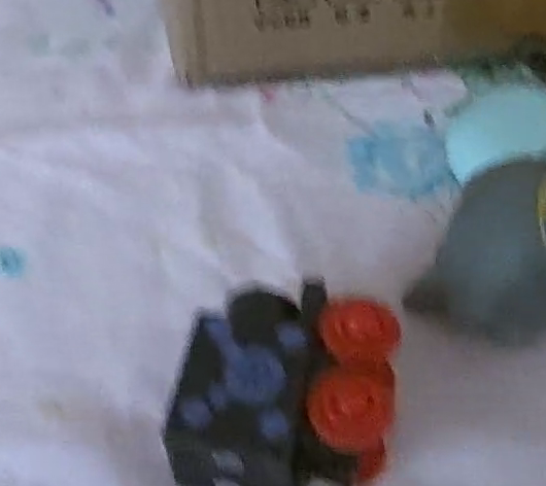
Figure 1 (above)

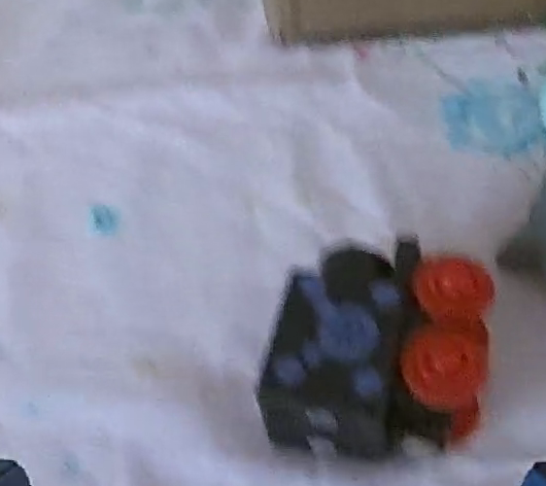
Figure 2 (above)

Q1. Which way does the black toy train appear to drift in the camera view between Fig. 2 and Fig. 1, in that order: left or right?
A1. left

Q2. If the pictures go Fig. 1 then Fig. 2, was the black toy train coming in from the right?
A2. no

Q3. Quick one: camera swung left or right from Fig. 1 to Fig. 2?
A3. left

